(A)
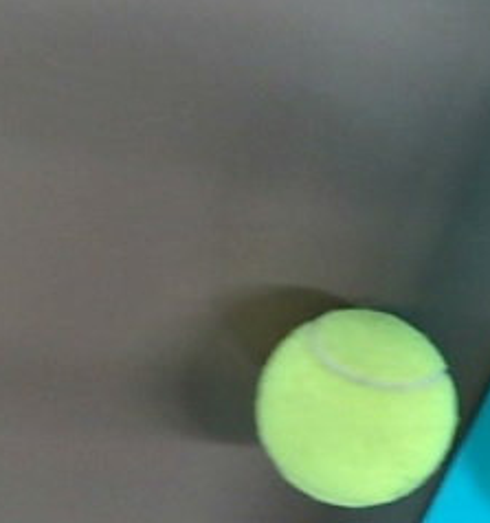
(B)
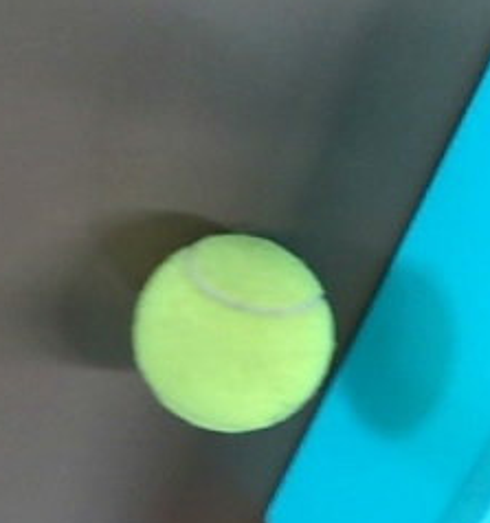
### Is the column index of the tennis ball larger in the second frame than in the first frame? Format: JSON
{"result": "no"}

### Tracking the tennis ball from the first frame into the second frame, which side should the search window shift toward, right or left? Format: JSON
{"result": "left"}

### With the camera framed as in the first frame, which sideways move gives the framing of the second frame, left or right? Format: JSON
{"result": "right"}

